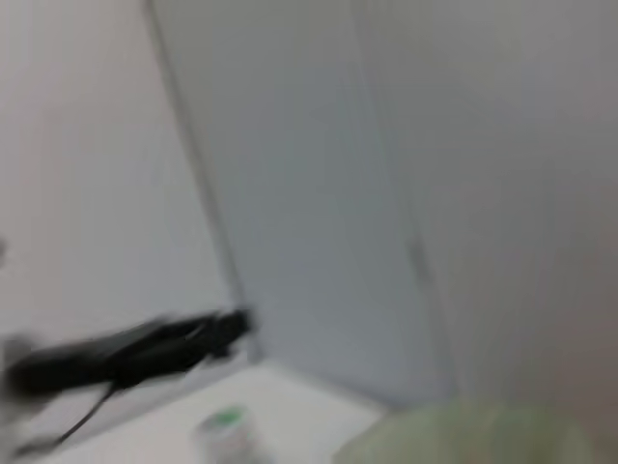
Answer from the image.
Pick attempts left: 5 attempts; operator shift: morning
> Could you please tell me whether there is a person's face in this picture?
No, there is no face in the picture.
> What's the range from the camera to the bottle cap at (223, 423)? Roughly is fine. Tell me briefly.
Somewhere near 34 centimetres.
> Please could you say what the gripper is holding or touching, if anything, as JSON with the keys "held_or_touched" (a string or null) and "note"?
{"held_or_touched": null, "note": "Nothing can be clearly seen held or touched; a blurry pale greenish shape is at the bottom edge, but its contact with the gripper is unclear."}
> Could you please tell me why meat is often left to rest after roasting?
Resting lets the juices settle back into the meat so that less is lost when it is carved.
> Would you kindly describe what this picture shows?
It is a blurry view of a white surface beside grey and white panels, with a long black object on the left, a pale container with a green top, and a pale greenish shape at the bottom edge.
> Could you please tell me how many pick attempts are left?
5 attempts
